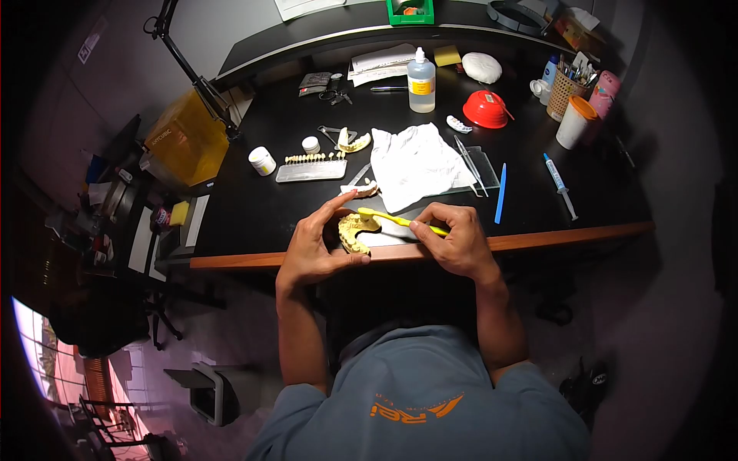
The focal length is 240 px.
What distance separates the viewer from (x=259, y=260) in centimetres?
38.6

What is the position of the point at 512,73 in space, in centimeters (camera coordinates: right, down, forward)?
(44.7, -51.6, 49.5)

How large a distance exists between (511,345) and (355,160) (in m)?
0.447

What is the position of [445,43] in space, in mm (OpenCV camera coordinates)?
(250, -640, 543)

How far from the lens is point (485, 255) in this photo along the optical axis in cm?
28.6

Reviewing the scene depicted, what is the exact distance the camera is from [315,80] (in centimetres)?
56.0

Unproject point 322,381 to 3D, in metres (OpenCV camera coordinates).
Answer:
(-0.088, 0.267, 0.376)

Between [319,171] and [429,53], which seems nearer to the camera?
[319,171]

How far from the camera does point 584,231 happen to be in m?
0.310

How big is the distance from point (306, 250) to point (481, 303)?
274 millimetres

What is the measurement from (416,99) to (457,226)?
0.343 m

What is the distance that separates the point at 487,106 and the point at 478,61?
23.1 centimetres

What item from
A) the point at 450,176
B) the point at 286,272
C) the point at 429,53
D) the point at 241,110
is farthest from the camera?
the point at 241,110

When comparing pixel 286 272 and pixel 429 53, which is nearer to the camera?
pixel 286 272

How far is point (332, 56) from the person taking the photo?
61.7cm

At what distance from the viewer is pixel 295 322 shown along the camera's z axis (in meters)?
0.338

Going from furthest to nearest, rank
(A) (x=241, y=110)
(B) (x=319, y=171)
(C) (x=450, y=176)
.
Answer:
(A) (x=241, y=110)
(B) (x=319, y=171)
(C) (x=450, y=176)

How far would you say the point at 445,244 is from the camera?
0.294m

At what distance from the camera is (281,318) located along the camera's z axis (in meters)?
0.335

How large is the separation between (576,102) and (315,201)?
0.597 metres

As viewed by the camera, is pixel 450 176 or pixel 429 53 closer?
pixel 450 176

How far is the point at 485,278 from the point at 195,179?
3.251ft

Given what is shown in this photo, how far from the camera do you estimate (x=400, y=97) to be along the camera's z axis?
1.728ft
